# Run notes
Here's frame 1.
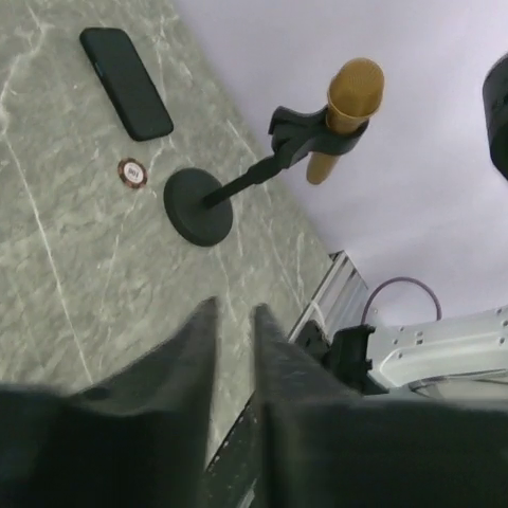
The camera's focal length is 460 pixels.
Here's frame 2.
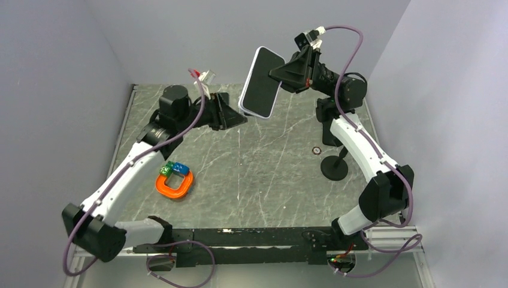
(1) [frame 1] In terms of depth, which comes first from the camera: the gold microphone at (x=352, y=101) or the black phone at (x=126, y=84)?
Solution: Closer: the gold microphone
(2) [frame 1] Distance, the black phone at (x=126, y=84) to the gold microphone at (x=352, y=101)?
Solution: Roughly 32.1 centimetres.
